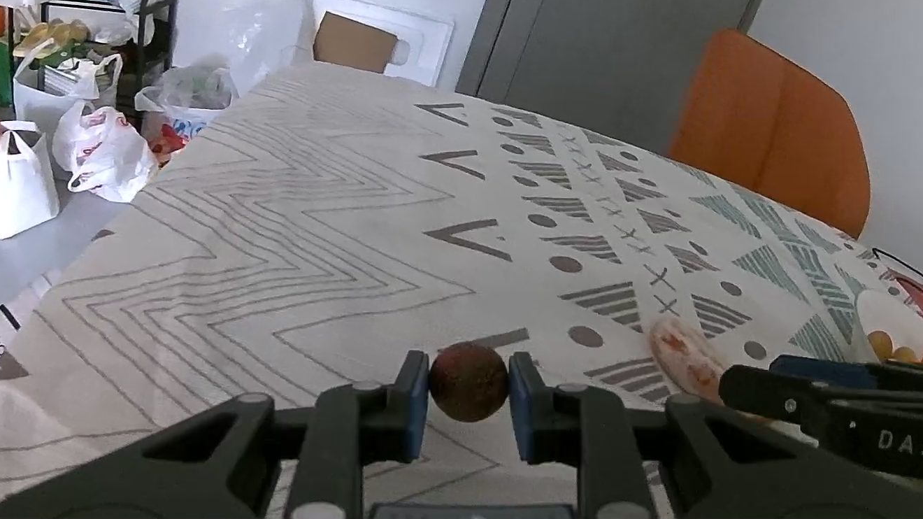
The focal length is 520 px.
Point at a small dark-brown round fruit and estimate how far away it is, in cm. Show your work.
Position in the image: (467, 372)
Edges: (469, 342), (469, 422)
Span in the image = 422 - 342 = 80 px
Real span: about 2.2 cm
Depth = focal length * real span / span in the image = 520 * 2.2 / 80 = 14.3 cm
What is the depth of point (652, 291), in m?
0.281
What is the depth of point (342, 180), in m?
0.281
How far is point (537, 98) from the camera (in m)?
1.669
